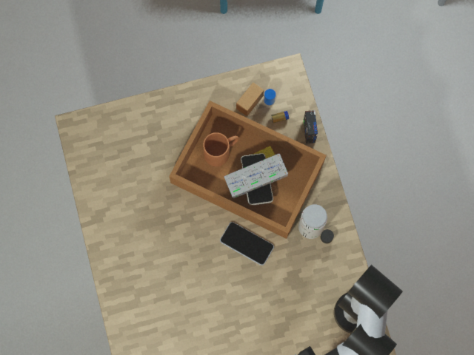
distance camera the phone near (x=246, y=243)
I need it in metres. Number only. 2.73
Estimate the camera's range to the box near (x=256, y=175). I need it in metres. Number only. 2.67
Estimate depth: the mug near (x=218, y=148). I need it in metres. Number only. 2.81
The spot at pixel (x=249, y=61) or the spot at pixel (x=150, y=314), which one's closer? spot at pixel (x=150, y=314)
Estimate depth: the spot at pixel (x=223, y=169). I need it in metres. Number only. 2.80
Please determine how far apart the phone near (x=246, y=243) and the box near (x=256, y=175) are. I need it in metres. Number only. 0.21
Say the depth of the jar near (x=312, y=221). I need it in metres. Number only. 2.61
